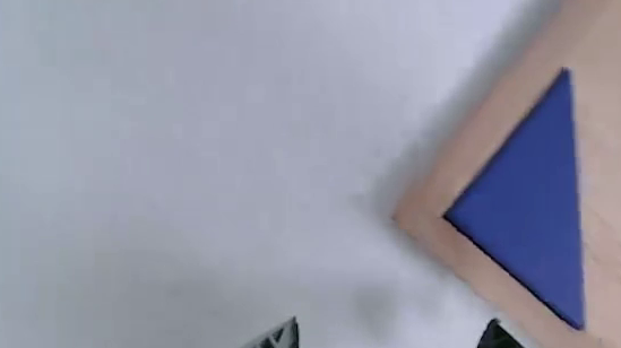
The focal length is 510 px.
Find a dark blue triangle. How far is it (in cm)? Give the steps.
Pixel: (532, 226)
Edges: (451, 206), (578, 199)
Apparent size = √((578 - 451)² + (206 - 199)²) = 127 px
Real size ≈ 3.3 cm
Distance = focal length × real size / apparent size = 510 × 3.3 / 127 = 13.3 cm
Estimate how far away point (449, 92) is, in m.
0.137
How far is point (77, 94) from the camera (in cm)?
14.2
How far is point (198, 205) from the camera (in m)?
0.144
